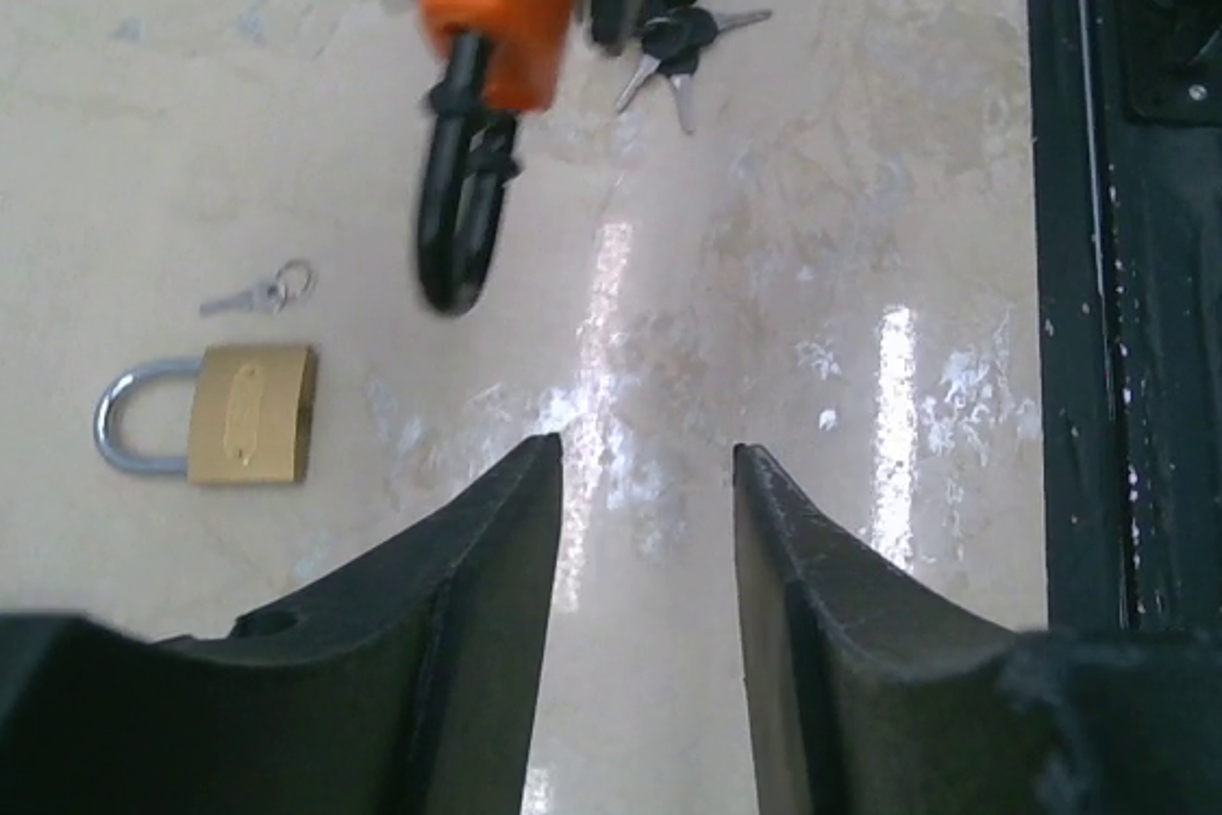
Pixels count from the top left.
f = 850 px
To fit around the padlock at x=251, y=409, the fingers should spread 6.3 cm.
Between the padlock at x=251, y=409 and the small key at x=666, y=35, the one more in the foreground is the padlock.
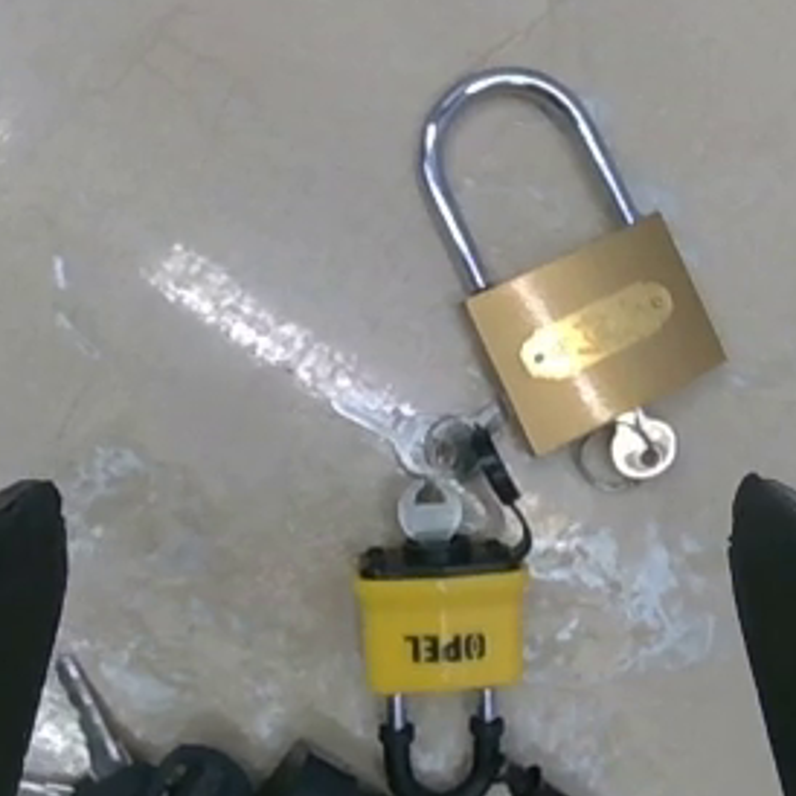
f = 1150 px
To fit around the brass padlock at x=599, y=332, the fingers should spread 6.5 cm.
